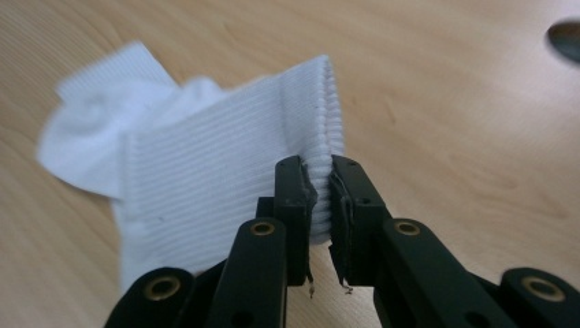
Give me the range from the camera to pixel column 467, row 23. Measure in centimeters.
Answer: 21.7
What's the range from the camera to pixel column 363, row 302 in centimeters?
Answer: 14.2
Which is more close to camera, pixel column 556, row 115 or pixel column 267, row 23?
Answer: pixel column 556, row 115
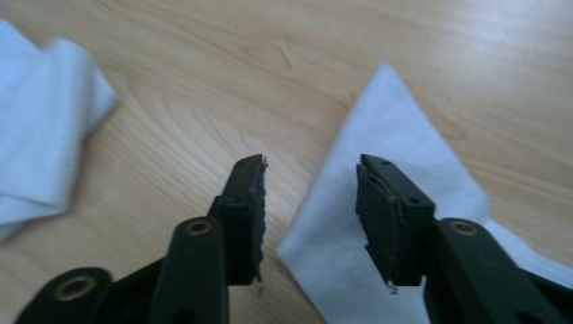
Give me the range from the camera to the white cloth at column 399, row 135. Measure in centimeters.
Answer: 11.8
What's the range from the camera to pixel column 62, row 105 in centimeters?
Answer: 14.5
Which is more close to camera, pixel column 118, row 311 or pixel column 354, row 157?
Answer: pixel column 118, row 311
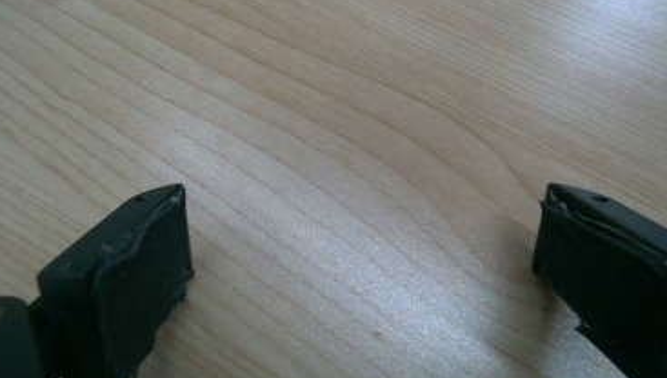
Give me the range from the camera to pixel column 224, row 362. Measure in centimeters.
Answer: 9.2
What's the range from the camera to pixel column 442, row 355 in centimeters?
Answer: 9.3
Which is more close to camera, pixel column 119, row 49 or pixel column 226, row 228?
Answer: pixel column 226, row 228
